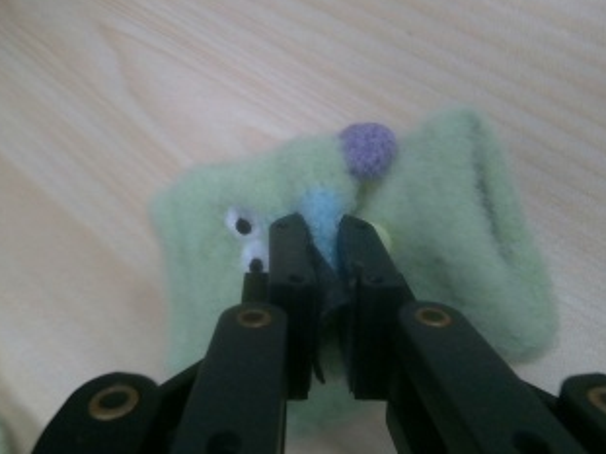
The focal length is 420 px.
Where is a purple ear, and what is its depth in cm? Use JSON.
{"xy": [369, 139], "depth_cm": 12.7}
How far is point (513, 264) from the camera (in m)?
0.102
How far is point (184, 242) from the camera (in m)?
0.144
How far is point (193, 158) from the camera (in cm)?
16.0
